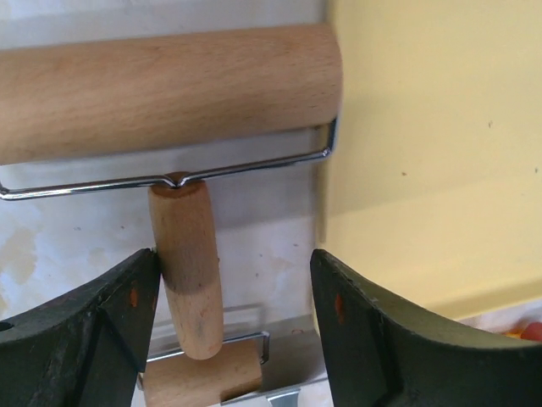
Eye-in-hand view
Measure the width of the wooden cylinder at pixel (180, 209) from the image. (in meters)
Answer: 0.022 m
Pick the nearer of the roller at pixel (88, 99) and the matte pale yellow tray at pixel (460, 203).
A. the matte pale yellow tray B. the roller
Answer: B.
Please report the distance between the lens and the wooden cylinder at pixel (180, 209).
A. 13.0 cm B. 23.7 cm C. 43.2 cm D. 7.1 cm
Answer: A.
